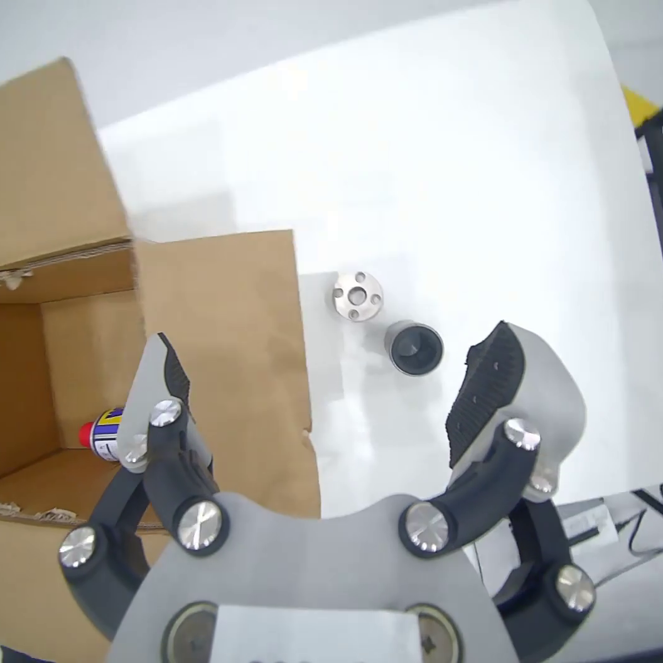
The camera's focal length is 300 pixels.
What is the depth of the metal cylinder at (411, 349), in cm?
29.4
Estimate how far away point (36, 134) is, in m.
0.198
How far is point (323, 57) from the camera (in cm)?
35.0
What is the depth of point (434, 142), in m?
0.336
